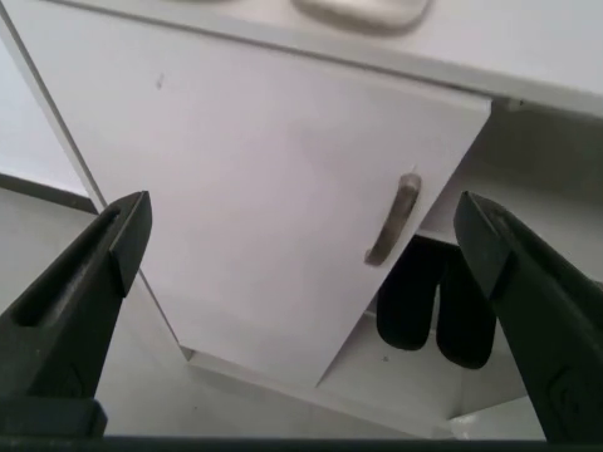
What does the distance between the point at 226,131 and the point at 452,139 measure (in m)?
0.143

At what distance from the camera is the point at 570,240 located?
0.470 meters

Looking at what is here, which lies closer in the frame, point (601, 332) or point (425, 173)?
point (601, 332)

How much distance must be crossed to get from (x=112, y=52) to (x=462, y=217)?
0.225 meters

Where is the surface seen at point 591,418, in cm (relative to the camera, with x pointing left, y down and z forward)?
(-5.2, 3.5, 7.7)

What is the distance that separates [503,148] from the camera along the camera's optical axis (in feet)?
1.737

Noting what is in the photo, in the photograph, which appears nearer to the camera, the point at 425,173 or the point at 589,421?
the point at 589,421

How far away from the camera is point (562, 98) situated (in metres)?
0.215

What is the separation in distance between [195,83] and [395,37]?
12.0 centimetres

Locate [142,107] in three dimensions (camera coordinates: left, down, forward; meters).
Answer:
(0.109, -0.081, 0.275)

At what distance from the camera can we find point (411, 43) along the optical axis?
219mm

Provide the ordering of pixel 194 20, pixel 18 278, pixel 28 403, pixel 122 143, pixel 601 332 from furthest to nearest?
pixel 18 278
pixel 122 143
pixel 194 20
pixel 601 332
pixel 28 403

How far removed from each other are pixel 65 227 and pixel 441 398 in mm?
942

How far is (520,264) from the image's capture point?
10.1 cm

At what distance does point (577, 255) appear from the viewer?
45.9 cm

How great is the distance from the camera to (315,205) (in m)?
0.319

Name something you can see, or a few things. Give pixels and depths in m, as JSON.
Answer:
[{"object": "dark slippers", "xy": [464, 324], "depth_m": 0.610}]

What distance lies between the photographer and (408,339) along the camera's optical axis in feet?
1.959
